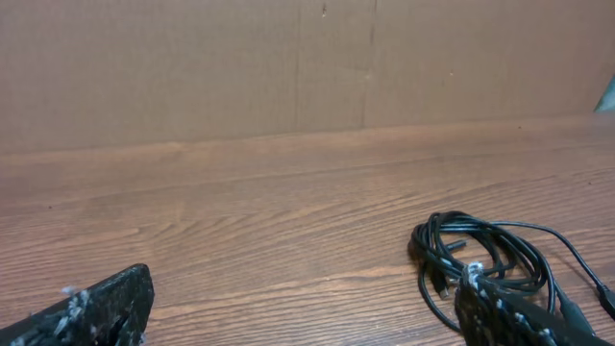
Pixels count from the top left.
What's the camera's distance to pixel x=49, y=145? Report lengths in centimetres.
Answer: 53.6
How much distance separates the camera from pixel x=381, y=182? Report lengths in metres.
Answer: 0.481
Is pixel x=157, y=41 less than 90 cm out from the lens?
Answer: yes
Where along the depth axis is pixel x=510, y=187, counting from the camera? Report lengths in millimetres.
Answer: 479
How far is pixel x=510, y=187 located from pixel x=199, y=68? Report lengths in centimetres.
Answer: 54.6
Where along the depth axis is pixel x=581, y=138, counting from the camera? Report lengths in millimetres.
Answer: 660
